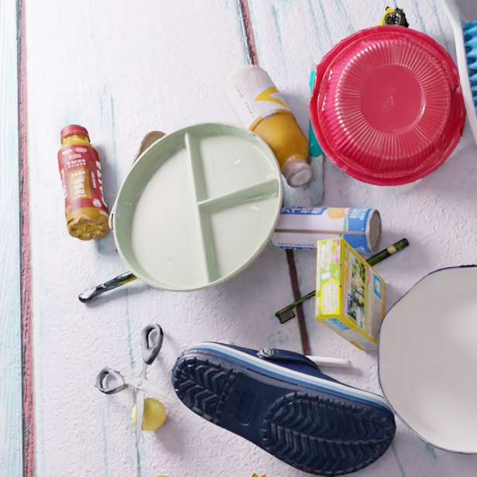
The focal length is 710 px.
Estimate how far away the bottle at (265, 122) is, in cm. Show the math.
Edge pixels: (236, 69), (308, 183)
True span: about 17.8 cm
Span in pixels = sqrt((308 - 236)^2 + (183 - 69)^2) = 135 px
Distance = focal length * true span / span in pixels = 710 * 17.8 / 135 = 93.6 cm
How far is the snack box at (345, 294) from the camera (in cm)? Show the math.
Edge pixels: (347, 242), (347, 341)
True span: about 10.8 cm
Span in pixels = 341 - 242 = 99 px
Distance = focal length * true span / span in pixels = 710 * 10.8 / 99 = 77.5 cm
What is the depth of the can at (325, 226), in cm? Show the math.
Edge pixels: (276, 225), (381, 231)
True span: about 12.9 cm
Span in pixels = sqrt((381 - 276)^2 + (231 - 225)^2) = 105 px
Distance = focal length * true span / span in pixels = 710 * 12.9 / 105 = 87.2 cm
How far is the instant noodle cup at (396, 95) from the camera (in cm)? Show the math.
Edge pixels: (387, 25), (387, 185)
True span: about 19.0 cm
Span in pixels = 185 - 25 = 160 px
Distance = focal length * true span / span in pixels = 710 * 19.0 / 160 = 84.3 cm
